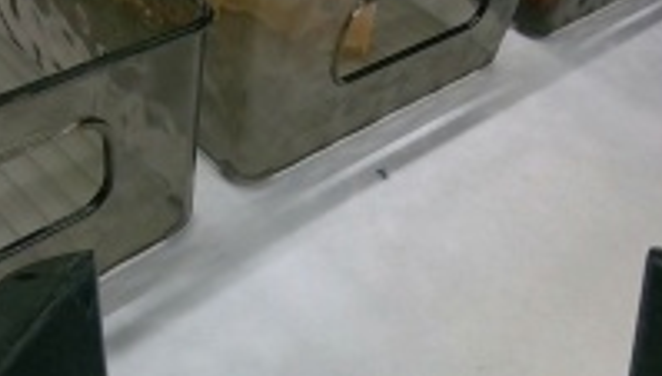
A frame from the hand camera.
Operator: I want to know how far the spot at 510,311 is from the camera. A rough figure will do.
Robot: 23 cm
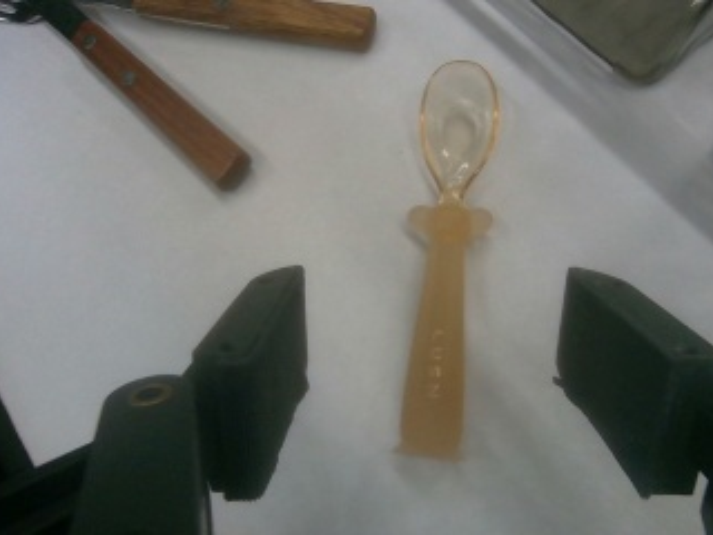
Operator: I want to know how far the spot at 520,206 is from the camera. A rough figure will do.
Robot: 16 cm
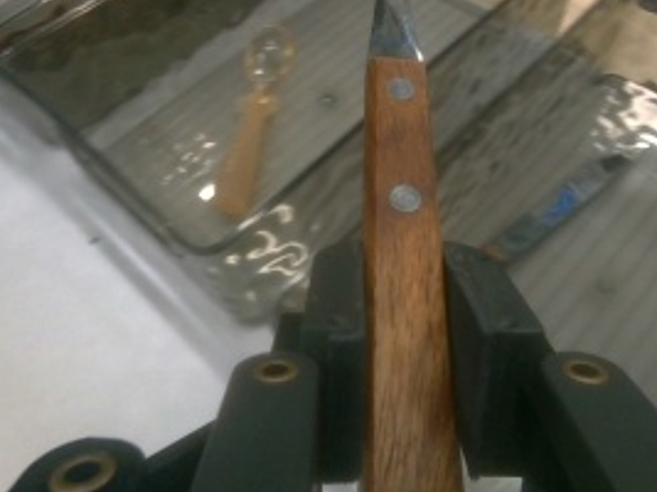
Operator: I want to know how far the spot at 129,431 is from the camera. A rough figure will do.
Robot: 23 cm
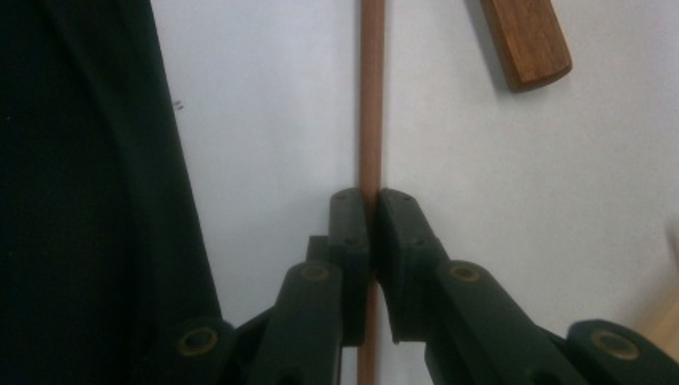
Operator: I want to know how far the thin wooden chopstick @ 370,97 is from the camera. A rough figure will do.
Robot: 11 cm
